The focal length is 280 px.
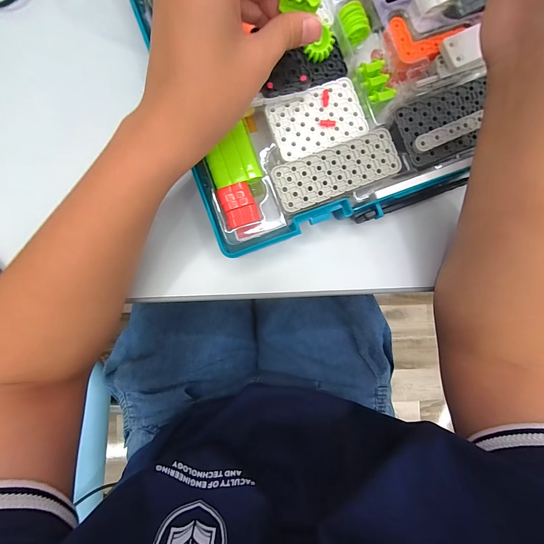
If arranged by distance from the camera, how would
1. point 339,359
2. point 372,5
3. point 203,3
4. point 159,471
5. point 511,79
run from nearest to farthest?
point 203,3
point 511,79
point 159,471
point 372,5
point 339,359

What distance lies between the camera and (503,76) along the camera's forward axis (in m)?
0.163

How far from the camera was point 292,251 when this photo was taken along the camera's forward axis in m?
0.259

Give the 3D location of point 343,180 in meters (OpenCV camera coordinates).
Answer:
(0.056, -0.073, 0.219)

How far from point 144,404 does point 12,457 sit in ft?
0.707

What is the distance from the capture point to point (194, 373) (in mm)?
369

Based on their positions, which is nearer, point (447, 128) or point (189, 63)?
point (189, 63)

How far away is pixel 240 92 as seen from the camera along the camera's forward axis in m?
0.160

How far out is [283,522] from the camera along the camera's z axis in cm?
17.7

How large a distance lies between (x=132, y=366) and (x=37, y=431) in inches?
7.58

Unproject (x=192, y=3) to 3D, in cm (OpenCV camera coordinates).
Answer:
(-3.7, -12.5, 12.8)

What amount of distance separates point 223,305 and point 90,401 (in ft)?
1.083

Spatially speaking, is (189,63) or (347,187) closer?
(189,63)

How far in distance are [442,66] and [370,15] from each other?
74 millimetres

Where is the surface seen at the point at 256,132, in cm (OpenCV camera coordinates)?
(-1.4, -12.4, 24.5)

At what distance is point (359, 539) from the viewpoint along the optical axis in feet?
0.517

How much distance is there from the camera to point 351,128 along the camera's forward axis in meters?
0.227

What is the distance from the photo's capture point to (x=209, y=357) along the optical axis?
37.3 centimetres

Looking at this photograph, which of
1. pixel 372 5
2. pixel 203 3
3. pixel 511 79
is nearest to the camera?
pixel 203 3

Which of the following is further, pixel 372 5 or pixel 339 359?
pixel 339 359

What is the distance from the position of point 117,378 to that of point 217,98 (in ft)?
1.207

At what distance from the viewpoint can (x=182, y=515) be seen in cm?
19.0

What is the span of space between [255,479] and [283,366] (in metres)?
0.175
